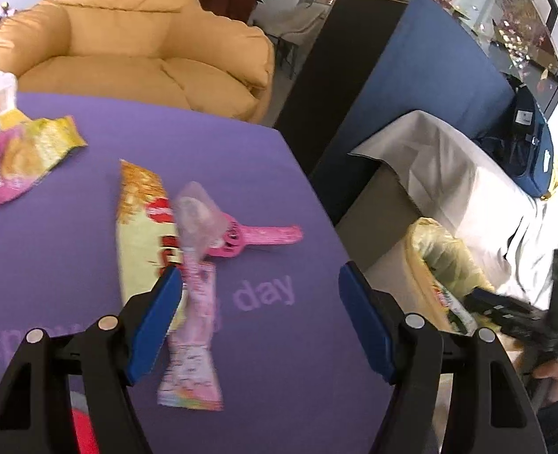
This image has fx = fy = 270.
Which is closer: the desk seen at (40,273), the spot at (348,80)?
desk seen at (40,273)
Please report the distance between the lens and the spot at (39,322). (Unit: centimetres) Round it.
12
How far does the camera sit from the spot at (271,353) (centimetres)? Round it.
19
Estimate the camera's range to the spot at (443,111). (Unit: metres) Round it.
0.61
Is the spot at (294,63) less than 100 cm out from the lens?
Nope
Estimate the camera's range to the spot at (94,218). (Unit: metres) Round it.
0.19
